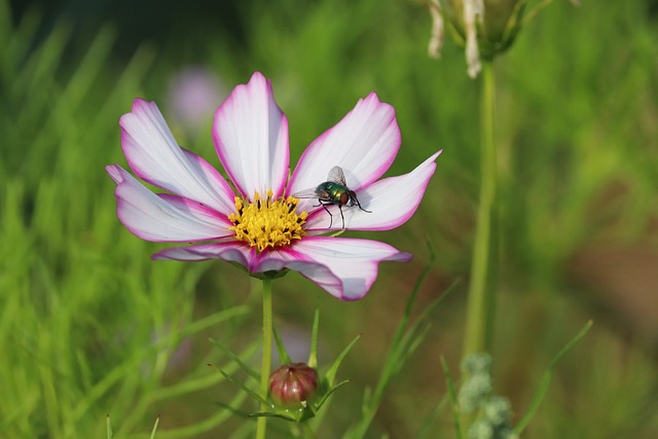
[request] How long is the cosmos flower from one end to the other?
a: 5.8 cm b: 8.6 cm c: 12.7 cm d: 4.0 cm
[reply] a
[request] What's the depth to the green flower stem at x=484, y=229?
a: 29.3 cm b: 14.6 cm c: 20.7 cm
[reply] a
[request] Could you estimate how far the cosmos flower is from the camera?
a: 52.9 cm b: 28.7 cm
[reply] b
